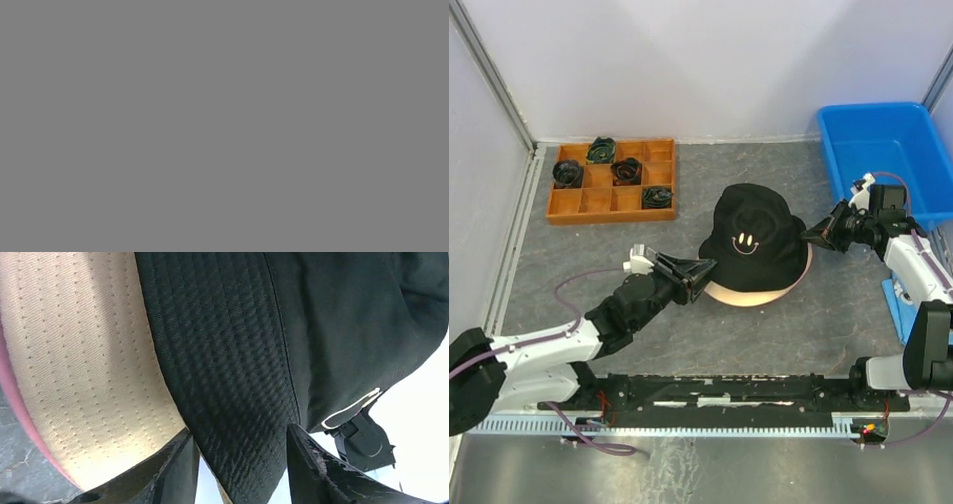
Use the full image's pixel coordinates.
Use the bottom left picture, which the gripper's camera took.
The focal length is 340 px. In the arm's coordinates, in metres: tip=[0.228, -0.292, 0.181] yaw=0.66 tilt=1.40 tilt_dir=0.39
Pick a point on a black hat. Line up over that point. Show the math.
Black hat: at (226, 313)
Spot straight below the gripper: (233, 431)
Error right in the picture ≈ 0.043 m (measured parallel to the ground, though from here the point appears left of the landing spot)
Error up in the picture ≈ 0.027 m
Picture right, in the arm's axes = (cos(yaw), sin(yaw)) = (cos(0.66), sin(0.66)) = (0.790, 0.613)
Picture up, in the arm's axes = (-sin(yaw), cos(yaw)) = (-0.613, 0.790)
Move = error right × picture right + error up × picture up = 0.043 × (0.790, 0.613) + 0.027 × (-0.613, 0.790) = (0.017, 0.048) m
Target = tip + move = (0.228, -0.292) + (0.017, 0.048) = (0.245, -0.244) m
Distance to move = √(0.017² + 0.048²) = 0.051 m
Lined up to begin with (within 0.02 m)? 0.051 ≥ 0.02, so no
